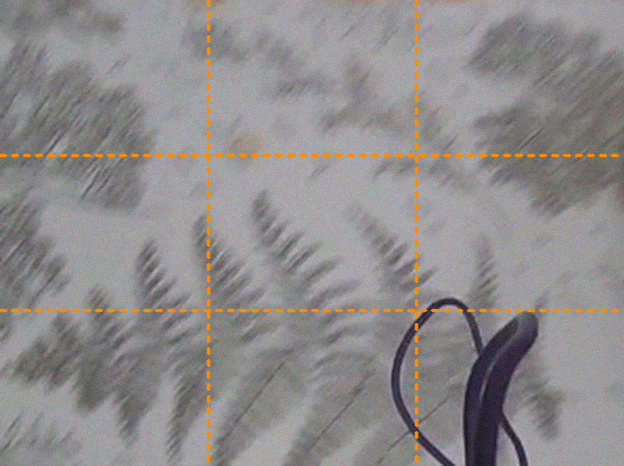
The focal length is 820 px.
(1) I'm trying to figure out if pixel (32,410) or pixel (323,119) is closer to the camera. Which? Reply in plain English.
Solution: Of pixel (32,410) and pixel (323,119), nearest the camera position is pixel (32,410).
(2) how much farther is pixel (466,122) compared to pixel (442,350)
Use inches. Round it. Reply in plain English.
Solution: Behind pixel (442,350), at a greater camera distance, sits pixel (466,122), by 2 in.
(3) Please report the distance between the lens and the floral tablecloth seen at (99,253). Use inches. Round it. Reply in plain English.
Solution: The floral tablecloth seen at (99,253) sits 10 in from the camera.
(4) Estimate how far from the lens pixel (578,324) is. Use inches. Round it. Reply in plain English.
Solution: Pixel (578,324) appears at a camera distance of 10 in.
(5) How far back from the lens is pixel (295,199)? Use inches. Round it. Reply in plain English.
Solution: In camera coordinates, pixel (295,199) has a depth of 11 in.
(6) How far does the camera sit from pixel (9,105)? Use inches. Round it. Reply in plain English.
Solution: Judging by eye, pixel (9,105) is 11 in from the camera.
